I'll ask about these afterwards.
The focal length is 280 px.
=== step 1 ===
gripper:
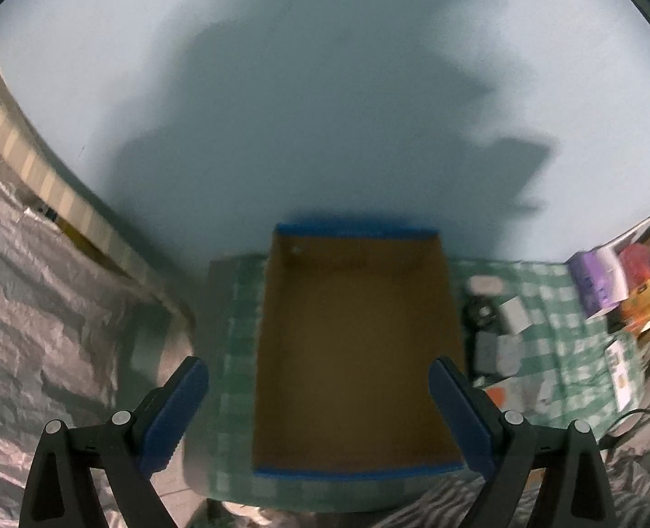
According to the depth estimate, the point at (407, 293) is 43.9 centimeters from the camera.
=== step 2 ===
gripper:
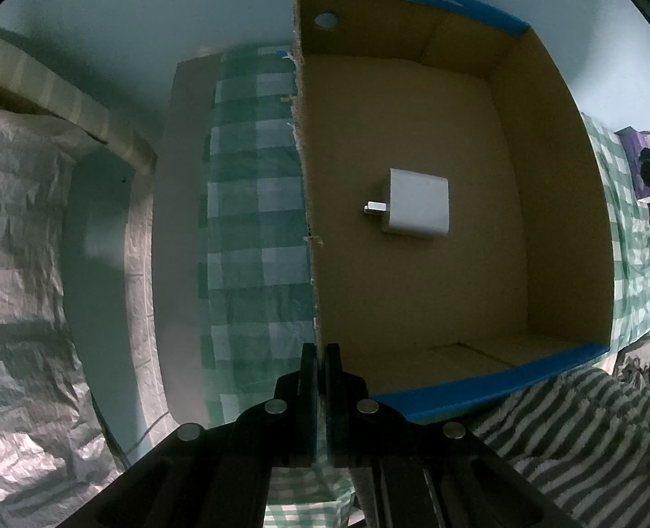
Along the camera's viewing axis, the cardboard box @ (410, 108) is 23.3 centimeters out.
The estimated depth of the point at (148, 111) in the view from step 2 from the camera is 31.2 centimeters.
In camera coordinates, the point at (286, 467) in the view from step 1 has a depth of 24.4 centimeters.
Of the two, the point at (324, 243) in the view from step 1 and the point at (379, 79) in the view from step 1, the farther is the point at (324, 243) in the view from step 1.
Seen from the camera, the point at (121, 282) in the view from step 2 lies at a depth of 45.4 centimeters.
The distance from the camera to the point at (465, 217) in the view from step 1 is 38.5 centimeters.
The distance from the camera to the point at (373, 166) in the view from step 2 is 22.6 centimeters.
